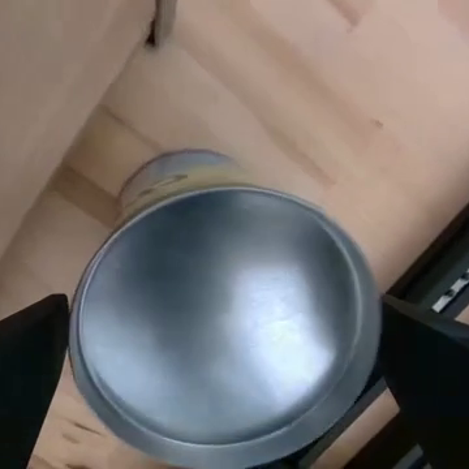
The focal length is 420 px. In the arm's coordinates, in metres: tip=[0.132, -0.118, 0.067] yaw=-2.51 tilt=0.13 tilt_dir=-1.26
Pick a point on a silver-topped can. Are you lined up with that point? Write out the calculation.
Silver-topped can: at (227, 327)
Going straight down, the gripper lands at: (225, 308)
Gap right in the picture ~ -0.001 m
Gap up in the picture ~ 0.000 m
Picture right, in the arm's axes = (cos(yaw), sin(yaw)) = (cos(-2.51), sin(-2.51)) = (-0.807, -0.590)
Picture up, in the arm's axes = (-sin(yaw), cos(yaw)) = (0.590, -0.807)
Move = gap right * picture right + gap up * picture up = -0.001 * (-0.807, -0.590) + 0.000 * (0.590, -0.807) = (0.001, 0.001) m
Target = tip + move = (0.132, -0.118) + (0.001, 0.001) = (0.133, -0.117) m
Length of the move = sqrt(0.001**2 + 0.001**2) = 0.001 m
Lined up (within 0.02 m)? 0.001 < 0.02, so yes
